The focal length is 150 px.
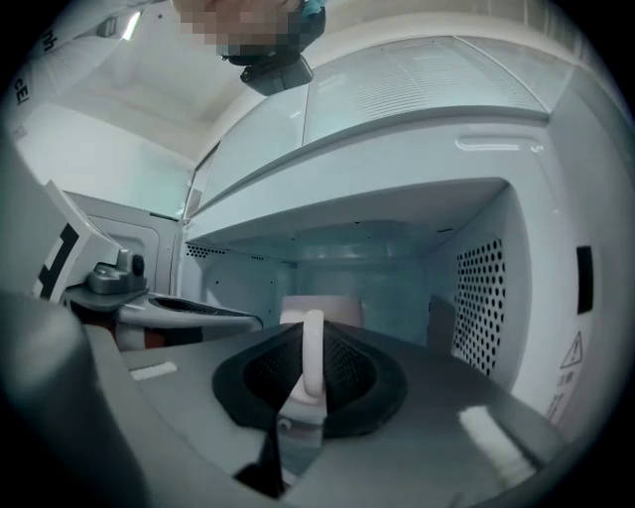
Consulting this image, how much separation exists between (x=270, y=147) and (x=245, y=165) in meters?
0.236

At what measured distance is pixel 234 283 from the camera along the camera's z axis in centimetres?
23.4

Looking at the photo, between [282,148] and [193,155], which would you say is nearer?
[282,148]

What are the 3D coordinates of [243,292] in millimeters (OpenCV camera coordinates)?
(-132, 72, 248)

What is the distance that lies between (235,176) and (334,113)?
738 millimetres

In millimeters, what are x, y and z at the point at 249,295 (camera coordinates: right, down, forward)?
(-126, 80, 258)

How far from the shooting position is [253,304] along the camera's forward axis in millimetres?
263

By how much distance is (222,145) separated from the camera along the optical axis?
1324mm

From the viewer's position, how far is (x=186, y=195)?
6.076 ft

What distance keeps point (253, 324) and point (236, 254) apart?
163 millimetres

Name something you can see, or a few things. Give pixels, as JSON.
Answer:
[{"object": "white loop handle", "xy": [314, 355]}]

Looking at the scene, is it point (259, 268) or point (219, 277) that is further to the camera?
point (259, 268)

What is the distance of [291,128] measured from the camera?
641 mm

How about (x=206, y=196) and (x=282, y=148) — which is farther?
(x=206, y=196)

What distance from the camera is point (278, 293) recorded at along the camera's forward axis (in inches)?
12.39

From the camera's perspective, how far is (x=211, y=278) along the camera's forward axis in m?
0.201

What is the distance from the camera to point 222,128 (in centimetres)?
154.3

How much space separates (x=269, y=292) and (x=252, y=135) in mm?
1199
